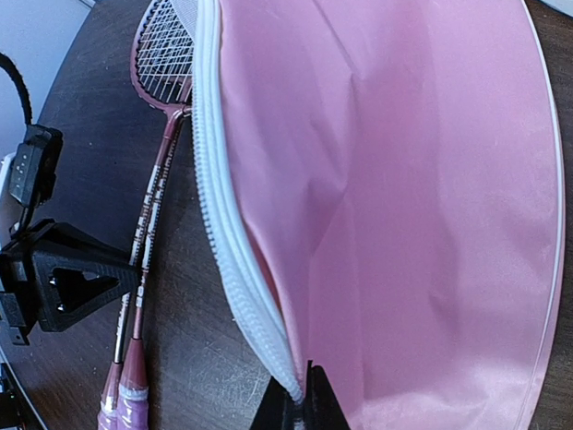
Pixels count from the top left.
* **depth gap the spot at pixel (102,88) vs the spot at pixel (274,350):** 250 millimeters.
* **d(the spot at pixel (102,88), the spot at pixel (304,417)):** 401 millimeters.
* **the spot at pixel (388,79) depth value:** 155 millimeters.
* **line length the spot at pixel (445,240) to the spot at pixel (266,252):** 96 millimeters.
* **the spot at pixel (304,417) depth value:** 69 millimeters.
* **depth reading for the spot at pixel (266,252):** 77 millimeters.
